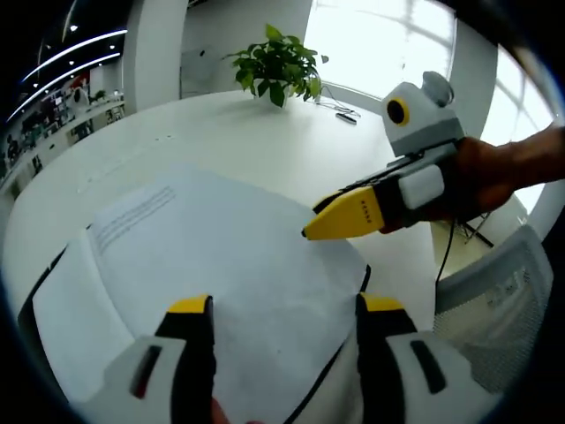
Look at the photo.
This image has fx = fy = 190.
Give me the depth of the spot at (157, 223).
Its depth is about 174 millimeters.
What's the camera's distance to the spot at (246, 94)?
Roughly 995 millimeters from the viewpoint.
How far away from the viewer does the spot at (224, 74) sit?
Looks like 2128 millimeters.
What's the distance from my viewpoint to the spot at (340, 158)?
About 385 millimeters from the camera.
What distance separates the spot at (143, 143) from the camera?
Estimated at 341 millimeters.
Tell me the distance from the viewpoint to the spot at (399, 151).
Close to 157 millimeters.
